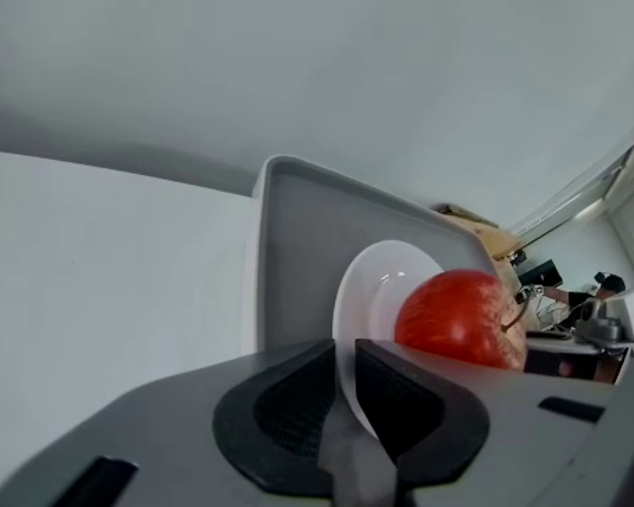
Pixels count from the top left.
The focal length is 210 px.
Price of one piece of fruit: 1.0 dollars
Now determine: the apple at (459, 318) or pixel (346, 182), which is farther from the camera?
Pixel (346, 182)

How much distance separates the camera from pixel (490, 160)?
37.8 centimeters

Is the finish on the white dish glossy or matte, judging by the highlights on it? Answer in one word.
Glossy

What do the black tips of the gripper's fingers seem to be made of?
They seem to be made of black rubber or soft plastic.

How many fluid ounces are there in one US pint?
16 fluid ounces

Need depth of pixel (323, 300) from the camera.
13.8 centimeters

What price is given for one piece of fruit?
The price given for one piece of fruit is 1.0 dollars.

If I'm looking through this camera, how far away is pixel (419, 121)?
27.4 centimeters

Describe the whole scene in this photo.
A gripper with black fingertips points toward a white dish and a red apple by a grey tray with a pale rim. There is a plain white surface on the left and a pale wall behind. At the far right, the background shows part of a room with a person in dark clothing.

